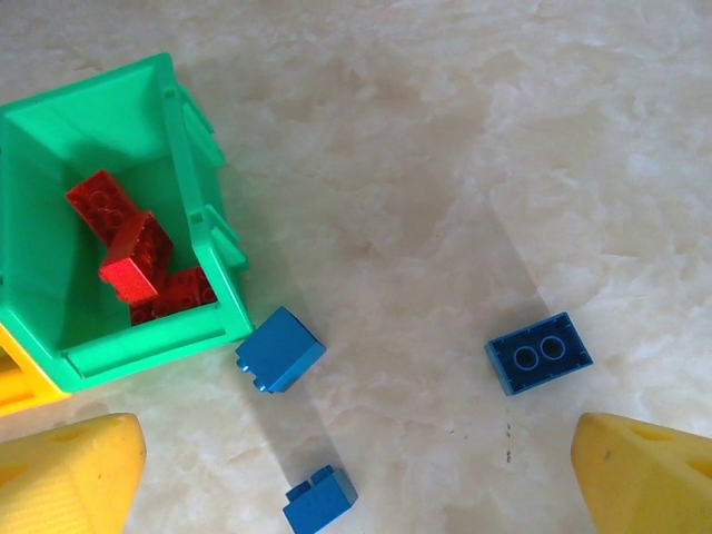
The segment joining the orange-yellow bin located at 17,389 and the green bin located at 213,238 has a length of 15.5 centimeters.
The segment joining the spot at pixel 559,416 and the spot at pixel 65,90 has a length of 36.2 centimeters.
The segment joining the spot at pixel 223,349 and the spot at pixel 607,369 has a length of 24.0 centimeters.
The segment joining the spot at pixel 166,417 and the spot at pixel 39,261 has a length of 12.2 centimeters.
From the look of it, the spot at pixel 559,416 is 25.2 centimeters from the camera.
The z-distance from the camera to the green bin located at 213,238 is 23.5 centimeters.
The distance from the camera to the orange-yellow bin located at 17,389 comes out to 25.8 centimeters.
